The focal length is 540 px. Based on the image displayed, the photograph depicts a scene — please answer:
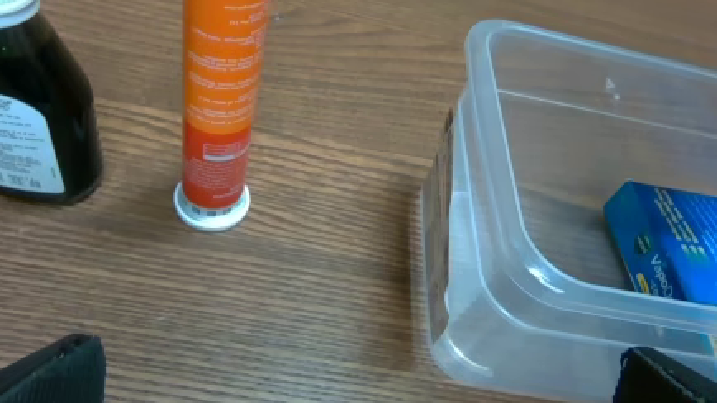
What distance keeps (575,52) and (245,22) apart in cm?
14.4

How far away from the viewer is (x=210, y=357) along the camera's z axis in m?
0.212

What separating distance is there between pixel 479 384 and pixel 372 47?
0.226 metres

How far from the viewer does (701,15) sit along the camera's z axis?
522 mm

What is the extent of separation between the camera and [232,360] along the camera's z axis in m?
0.213

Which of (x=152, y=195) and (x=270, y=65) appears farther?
(x=270, y=65)

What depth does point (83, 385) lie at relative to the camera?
9.1 cm

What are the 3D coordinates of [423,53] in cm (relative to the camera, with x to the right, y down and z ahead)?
(4.5, -10.3, 36.8)

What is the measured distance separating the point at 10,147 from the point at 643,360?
0.217 m

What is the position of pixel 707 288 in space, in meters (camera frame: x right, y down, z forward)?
(0.161, 0.040, 0.247)

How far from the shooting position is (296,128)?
29.6 centimetres

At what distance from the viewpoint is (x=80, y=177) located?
22.5 centimetres

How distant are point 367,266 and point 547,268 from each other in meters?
0.113

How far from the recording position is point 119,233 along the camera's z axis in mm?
233

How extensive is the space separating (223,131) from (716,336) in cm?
17.7

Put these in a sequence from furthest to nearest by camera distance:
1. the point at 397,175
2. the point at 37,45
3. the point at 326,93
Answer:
the point at 326,93, the point at 397,175, the point at 37,45

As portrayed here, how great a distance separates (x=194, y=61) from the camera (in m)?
0.175

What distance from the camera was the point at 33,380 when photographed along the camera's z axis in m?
0.077

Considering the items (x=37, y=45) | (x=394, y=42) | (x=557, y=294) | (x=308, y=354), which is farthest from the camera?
(x=394, y=42)

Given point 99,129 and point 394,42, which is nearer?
point 99,129

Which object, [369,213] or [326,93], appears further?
[326,93]

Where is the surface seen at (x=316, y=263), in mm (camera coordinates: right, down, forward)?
(-19, 28, 248)

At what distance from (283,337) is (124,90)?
160 millimetres
